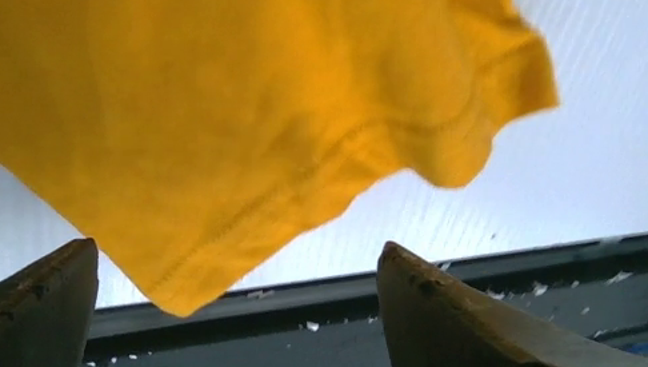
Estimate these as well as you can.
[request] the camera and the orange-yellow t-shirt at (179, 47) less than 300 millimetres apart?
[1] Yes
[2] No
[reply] [1]
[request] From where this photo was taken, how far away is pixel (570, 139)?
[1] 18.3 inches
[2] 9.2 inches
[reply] [2]
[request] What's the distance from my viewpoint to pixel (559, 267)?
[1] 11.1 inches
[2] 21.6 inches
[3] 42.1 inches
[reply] [1]
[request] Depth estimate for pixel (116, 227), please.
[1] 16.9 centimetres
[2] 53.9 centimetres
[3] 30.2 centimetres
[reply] [1]
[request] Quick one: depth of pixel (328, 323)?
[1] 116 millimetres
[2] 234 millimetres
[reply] [2]
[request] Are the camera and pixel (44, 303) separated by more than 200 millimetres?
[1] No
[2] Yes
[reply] [1]
